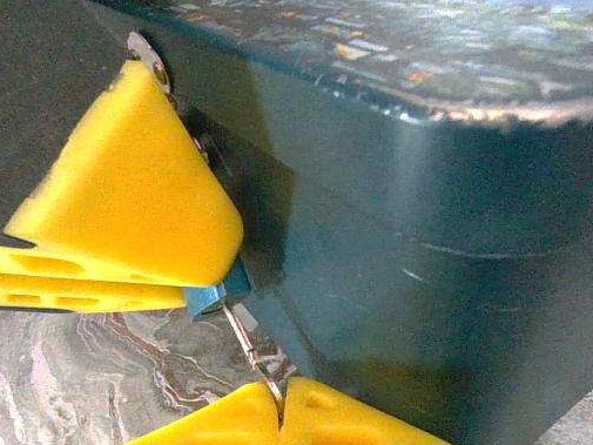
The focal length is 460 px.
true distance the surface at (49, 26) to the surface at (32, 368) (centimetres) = 14.2
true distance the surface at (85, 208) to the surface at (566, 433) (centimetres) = 12.7
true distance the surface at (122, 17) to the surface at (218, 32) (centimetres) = 4.2
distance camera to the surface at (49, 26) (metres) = 0.072
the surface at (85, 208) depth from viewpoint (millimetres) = 67
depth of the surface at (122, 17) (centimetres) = 10.1
